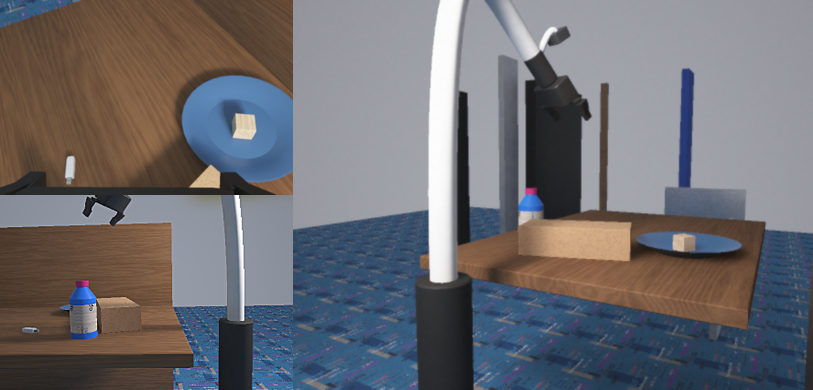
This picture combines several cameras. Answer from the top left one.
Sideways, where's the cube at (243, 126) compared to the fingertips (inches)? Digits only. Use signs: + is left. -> -7.3
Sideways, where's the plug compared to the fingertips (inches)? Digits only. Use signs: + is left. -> +5.3
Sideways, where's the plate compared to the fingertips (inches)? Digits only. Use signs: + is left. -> -9.5
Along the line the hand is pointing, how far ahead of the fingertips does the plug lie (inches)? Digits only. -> 12.0
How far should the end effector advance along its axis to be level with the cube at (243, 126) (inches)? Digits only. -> 12.4
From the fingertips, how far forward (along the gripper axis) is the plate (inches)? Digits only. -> 13.1
